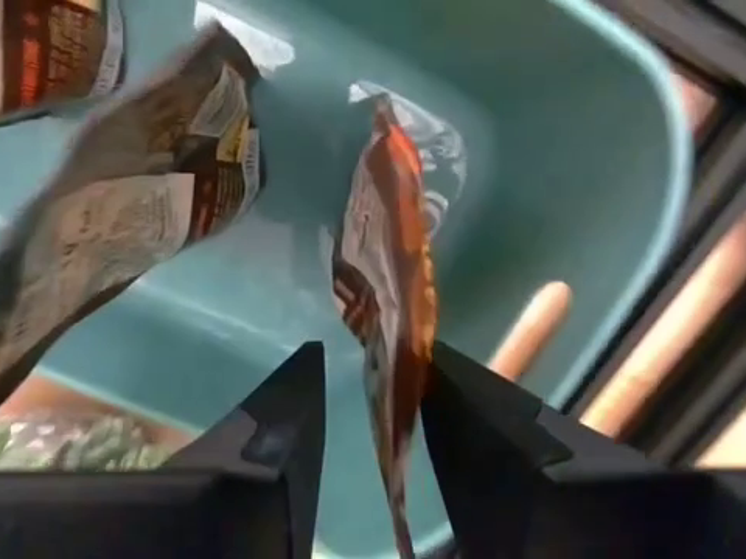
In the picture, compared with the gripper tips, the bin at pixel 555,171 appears higher.
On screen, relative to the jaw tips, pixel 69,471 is lower.
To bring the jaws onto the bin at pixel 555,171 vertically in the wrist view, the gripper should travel 3.3 cm up.
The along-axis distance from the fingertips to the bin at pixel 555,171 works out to 5.0 cm.
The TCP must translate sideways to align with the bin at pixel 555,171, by 5.8 cm right.
